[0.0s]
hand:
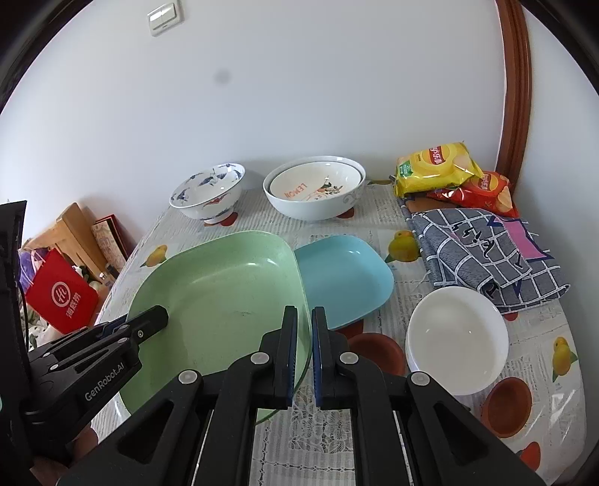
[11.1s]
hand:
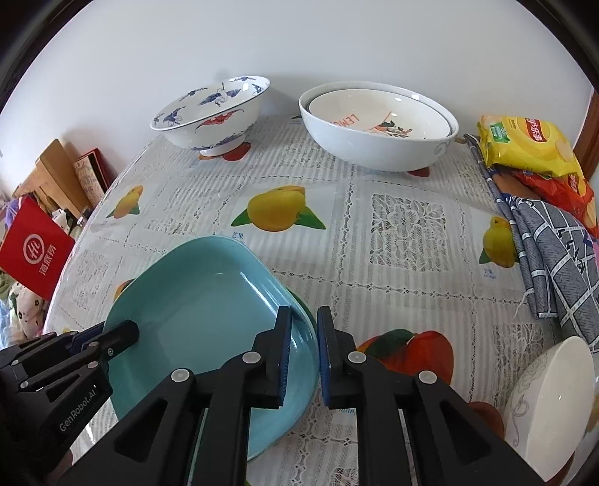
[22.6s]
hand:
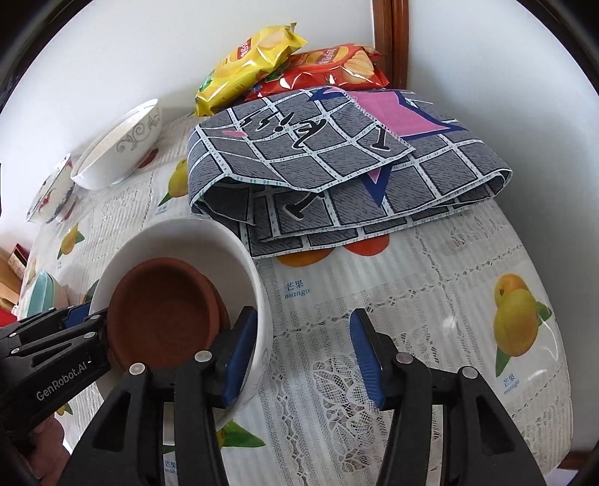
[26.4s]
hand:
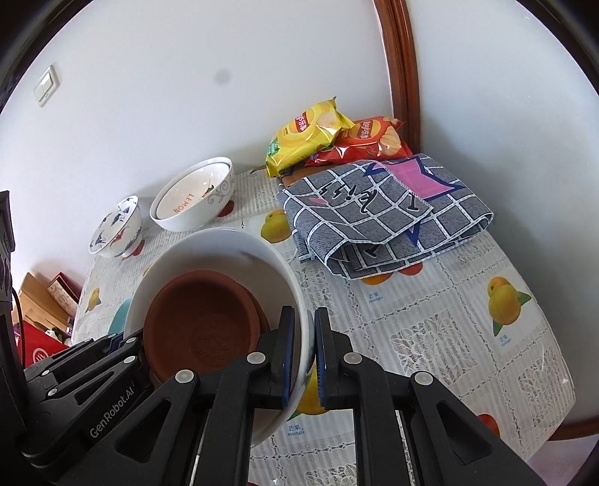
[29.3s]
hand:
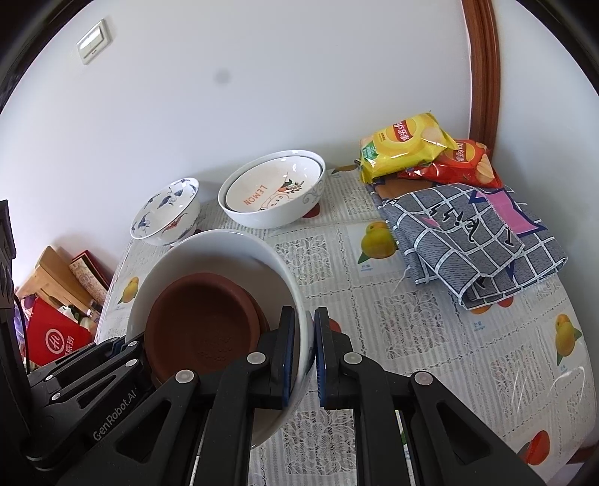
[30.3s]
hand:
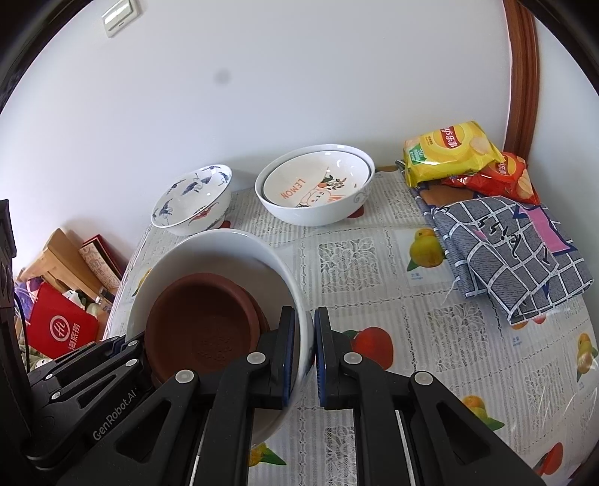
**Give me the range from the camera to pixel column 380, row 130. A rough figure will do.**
~40 cm.

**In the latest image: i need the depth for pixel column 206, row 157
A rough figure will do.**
~44 cm.

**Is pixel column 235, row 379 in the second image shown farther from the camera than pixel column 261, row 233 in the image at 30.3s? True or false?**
False.

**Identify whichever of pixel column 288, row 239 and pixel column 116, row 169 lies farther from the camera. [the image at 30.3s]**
Pixel column 116, row 169.

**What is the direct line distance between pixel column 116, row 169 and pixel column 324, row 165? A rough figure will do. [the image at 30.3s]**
~53 cm.

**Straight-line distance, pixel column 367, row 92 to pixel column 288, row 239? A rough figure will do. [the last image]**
~32 cm.

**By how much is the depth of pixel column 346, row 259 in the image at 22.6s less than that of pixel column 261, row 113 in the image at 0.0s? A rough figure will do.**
28 cm.

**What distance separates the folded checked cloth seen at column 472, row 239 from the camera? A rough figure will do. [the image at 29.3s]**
~25 cm.

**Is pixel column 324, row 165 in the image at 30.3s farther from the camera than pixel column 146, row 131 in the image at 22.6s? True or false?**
True.

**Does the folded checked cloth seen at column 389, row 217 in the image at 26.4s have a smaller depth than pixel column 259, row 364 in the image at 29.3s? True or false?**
False.

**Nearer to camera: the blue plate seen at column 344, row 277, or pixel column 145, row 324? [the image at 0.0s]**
Pixel column 145, row 324.

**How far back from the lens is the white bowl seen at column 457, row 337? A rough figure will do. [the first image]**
~21 cm.

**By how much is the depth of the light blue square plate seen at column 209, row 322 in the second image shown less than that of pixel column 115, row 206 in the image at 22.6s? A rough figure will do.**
8 cm.

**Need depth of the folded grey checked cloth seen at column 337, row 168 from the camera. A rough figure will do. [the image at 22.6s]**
~16 cm.

